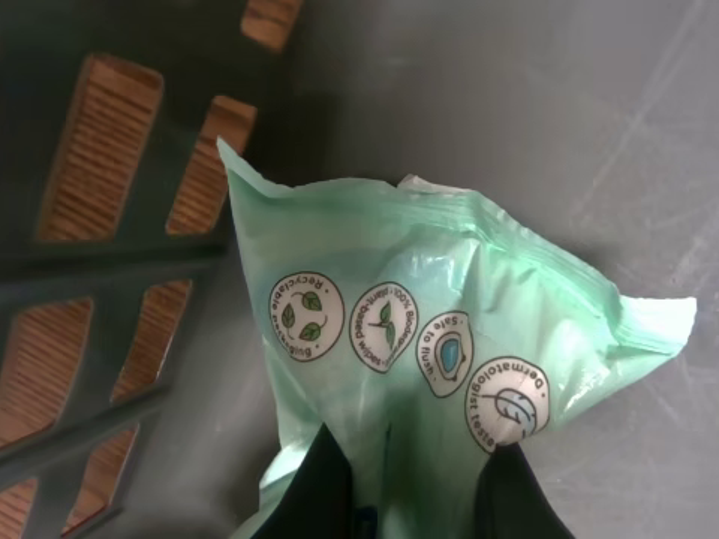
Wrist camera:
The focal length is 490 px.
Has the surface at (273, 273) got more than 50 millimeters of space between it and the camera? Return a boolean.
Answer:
True
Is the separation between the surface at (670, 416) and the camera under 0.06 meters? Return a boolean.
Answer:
False
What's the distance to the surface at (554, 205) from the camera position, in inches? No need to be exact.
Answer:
I'd estimate 4 inches.
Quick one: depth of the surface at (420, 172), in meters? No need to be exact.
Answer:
0.11 meters, roughly.
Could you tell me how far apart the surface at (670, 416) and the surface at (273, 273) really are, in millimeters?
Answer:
Estimated: 90 millimeters.
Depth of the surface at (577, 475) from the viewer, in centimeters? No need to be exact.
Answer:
11 centimeters from the camera.
